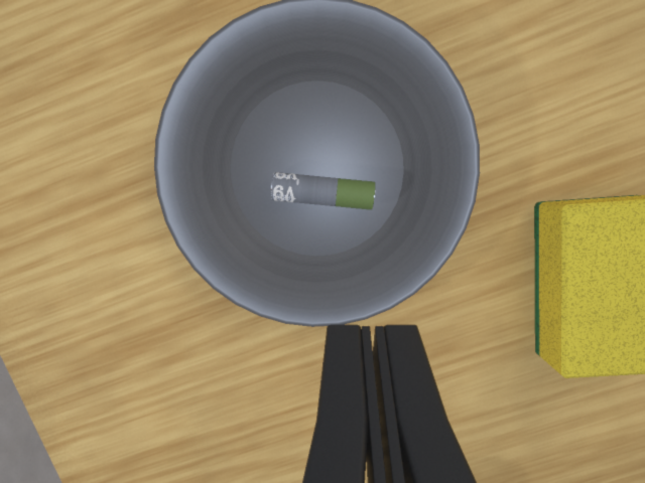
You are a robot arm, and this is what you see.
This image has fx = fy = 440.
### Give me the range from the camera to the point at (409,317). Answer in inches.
~12.0 in

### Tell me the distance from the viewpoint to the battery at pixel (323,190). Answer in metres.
~0.272 m

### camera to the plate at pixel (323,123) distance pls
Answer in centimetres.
~28.4 cm

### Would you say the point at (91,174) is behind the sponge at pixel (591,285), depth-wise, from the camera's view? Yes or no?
yes

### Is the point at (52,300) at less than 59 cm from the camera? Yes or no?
yes

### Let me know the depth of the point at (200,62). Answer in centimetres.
~26.3 cm

